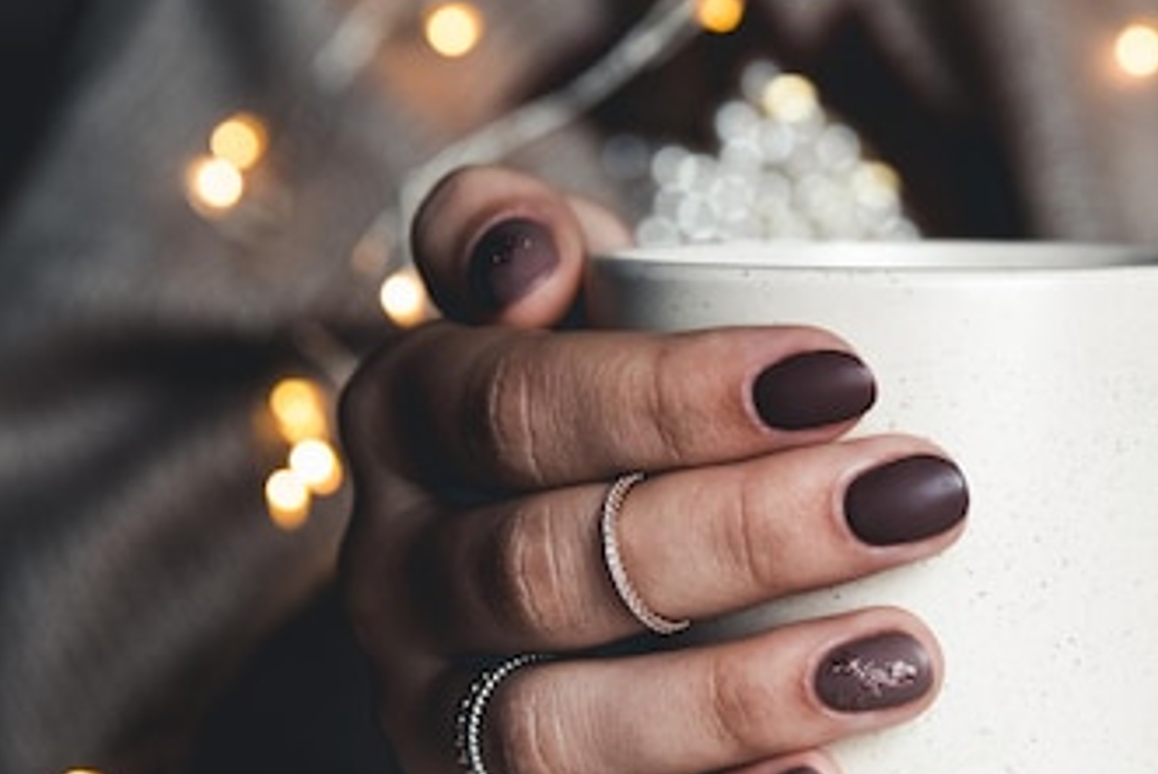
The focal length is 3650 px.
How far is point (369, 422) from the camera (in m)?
0.52
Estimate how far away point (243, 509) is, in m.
0.63
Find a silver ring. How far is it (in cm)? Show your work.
Pixel: (620, 569)
Opposite edges: (606, 492), (652, 632)
Span in pixels = sqrt((652 - 606)^2 + (632 - 492)^2) = 147 px
True span ≈ 1.9 cm
Depth = focal length * true span / span in pixels = 3650 * 1.9 / 147 = 47.2 cm
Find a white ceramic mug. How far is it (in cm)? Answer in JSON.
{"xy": [1051, 649], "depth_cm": 46.3}
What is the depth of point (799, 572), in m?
0.46
